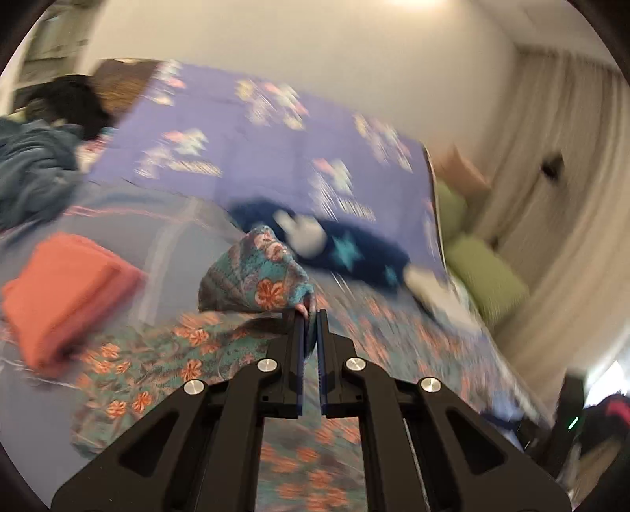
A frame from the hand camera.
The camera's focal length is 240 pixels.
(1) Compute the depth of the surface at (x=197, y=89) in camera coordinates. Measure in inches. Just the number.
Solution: 30.7
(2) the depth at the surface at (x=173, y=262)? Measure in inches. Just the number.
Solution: 12.3
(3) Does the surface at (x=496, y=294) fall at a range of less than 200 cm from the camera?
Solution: yes
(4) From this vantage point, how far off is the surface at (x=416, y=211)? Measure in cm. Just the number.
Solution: 107.0
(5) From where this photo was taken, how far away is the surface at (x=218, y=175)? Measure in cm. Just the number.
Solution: 66.8
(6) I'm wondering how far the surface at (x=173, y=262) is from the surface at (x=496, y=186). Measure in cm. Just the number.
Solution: 173.1
